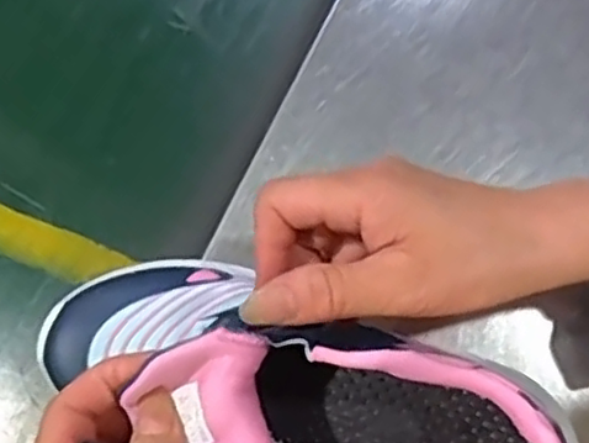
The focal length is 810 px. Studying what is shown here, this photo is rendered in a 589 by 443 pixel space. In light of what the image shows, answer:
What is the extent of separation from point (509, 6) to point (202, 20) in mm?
169

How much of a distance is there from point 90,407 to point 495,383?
0.154m

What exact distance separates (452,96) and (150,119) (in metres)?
0.168

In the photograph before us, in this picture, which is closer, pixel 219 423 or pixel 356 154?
pixel 219 423

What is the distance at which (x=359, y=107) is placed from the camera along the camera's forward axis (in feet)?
1.370

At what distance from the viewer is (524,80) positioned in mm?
422

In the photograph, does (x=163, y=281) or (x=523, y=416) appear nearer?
(x=523, y=416)

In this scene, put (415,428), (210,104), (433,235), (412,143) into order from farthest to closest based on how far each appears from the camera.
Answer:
1. (210,104)
2. (412,143)
3. (415,428)
4. (433,235)

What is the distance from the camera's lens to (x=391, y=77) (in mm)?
418

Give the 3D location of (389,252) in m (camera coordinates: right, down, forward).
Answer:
(0.035, 0.011, 0.295)

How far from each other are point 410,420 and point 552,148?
0.161m

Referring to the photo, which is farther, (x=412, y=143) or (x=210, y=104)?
(x=210, y=104)

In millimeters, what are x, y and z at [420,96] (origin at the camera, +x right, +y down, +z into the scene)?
(66, -64, 417)

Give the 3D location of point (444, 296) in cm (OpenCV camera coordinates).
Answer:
(5.5, 2.7, 29.1)

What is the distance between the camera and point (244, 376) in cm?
31.4

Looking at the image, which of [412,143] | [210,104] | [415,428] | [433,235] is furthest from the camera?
[210,104]

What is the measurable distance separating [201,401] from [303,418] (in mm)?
67

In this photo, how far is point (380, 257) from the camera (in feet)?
0.966

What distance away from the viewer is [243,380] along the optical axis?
0.314m

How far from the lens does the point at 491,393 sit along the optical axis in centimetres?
30.3

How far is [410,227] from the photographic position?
0.295 metres

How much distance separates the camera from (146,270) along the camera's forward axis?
1.208 feet

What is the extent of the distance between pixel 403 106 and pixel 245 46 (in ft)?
0.330
